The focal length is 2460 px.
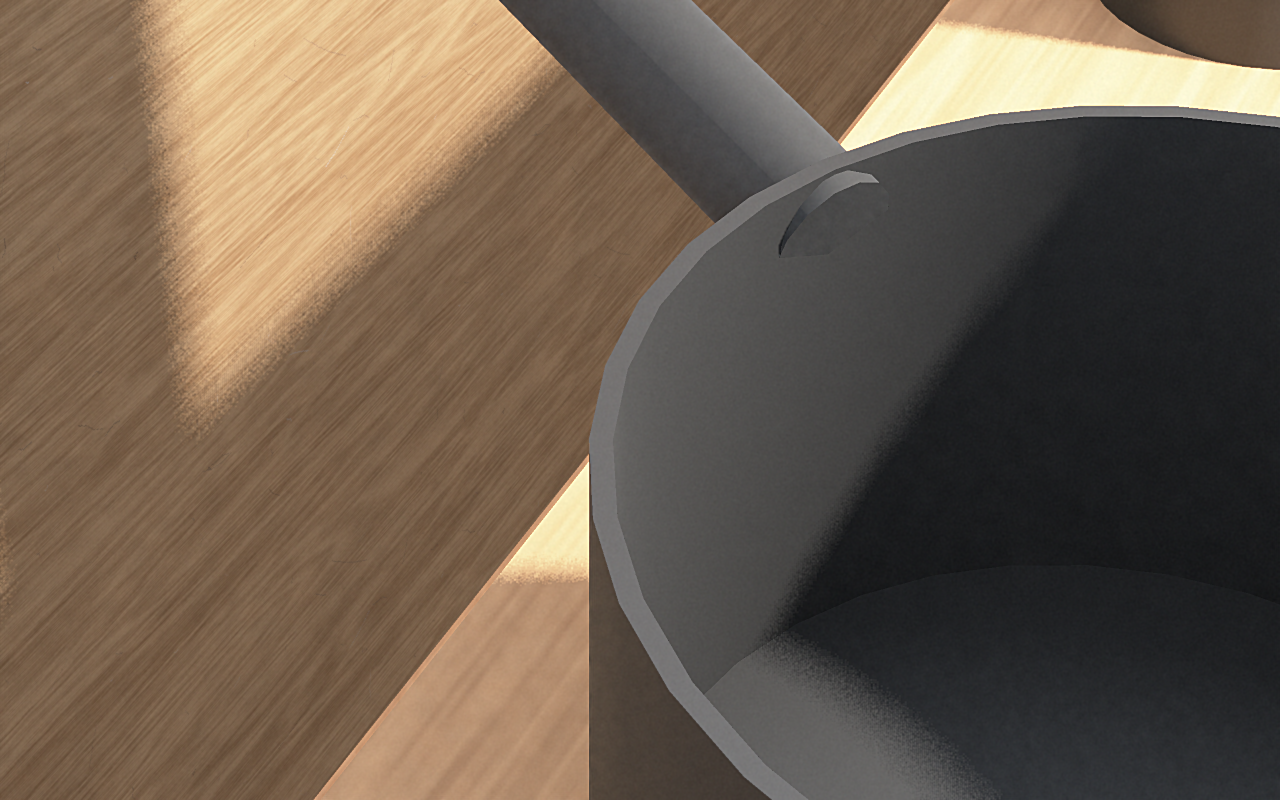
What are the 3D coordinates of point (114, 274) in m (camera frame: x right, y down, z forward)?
(-0.166, -0.040, 0.779)

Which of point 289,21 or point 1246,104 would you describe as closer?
point 1246,104

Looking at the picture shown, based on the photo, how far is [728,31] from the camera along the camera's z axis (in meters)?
1.23

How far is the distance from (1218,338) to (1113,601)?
0.173 ft

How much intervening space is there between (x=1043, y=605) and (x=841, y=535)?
40mm

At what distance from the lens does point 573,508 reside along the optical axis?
44.0 cm

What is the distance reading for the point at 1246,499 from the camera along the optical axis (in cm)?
41.3

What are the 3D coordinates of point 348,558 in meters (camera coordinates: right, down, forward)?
(-0.120, 0.065, 1.012)

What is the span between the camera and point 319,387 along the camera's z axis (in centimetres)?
93.7

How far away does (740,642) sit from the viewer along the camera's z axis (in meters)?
0.40

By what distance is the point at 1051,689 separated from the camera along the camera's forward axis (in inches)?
15.93

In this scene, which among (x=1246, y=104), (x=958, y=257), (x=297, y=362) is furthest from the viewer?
(x=297, y=362)

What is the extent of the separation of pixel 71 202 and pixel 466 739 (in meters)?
0.39

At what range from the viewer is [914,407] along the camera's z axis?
39.7 cm

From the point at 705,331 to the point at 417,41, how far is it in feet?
1.94

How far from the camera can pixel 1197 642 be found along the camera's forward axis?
41.4cm

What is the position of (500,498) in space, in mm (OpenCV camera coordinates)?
(-65, 46, 1148)

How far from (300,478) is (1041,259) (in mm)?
596

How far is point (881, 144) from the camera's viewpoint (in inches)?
14.27

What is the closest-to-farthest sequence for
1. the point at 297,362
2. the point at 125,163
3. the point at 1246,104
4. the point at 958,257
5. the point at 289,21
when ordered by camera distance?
the point at 958,257 < the point at 1246,104 < the point at 125,163 < the point at 289,21 < the point at 297,362

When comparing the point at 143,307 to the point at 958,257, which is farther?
the point at 143,307

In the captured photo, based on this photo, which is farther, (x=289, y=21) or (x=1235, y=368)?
(x=289, y=21)

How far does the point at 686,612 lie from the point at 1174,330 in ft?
0.30
